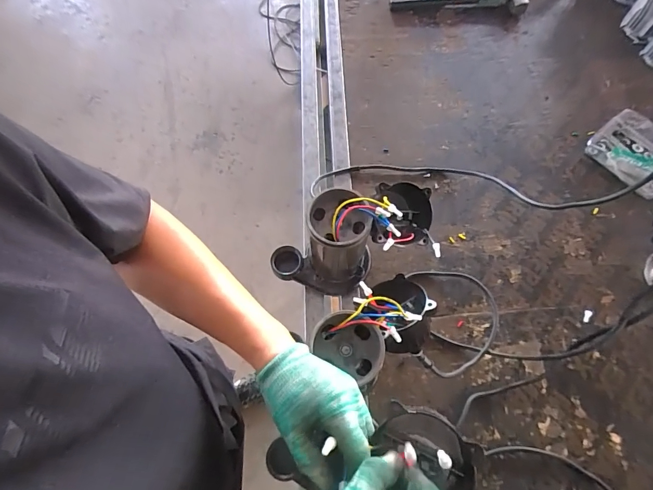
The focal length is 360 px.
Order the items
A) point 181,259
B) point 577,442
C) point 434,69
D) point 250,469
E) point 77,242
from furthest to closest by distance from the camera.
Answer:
1. point 250,469
2. point 434,69
3. point 577,442
4. point 181,259
5. point 77,242

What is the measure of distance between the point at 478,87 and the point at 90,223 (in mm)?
825

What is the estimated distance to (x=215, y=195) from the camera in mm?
1667

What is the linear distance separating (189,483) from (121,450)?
0.317 ft

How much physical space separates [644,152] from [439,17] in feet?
1.833

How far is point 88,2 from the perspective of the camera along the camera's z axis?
6.794 ft

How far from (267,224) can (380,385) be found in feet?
3.599

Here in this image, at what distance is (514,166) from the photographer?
0.747 meters

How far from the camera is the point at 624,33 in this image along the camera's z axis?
87.9 centimetres

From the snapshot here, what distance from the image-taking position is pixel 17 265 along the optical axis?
23.0 cm

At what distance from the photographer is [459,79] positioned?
32.89 inches

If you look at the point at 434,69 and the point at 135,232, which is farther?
the point at 434,69

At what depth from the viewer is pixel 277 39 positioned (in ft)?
6.354

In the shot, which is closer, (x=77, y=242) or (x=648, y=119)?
(x=77, y=242)

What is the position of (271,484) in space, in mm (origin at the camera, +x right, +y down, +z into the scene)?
(-186, 804, 1220)

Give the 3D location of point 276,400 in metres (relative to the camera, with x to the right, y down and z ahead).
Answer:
(-0.047, 0.149, 0.347)

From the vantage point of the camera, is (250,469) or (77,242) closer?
(77,242)

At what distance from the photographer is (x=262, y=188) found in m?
1.600

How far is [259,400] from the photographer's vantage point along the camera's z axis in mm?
1236

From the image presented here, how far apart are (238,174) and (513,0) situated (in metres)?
1.195

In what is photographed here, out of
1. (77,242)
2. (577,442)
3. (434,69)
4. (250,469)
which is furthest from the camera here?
(250,469)

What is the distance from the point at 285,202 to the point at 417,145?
85.3cm

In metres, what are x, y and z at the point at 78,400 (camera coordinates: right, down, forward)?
(-0.159, 0.100, 0.233)
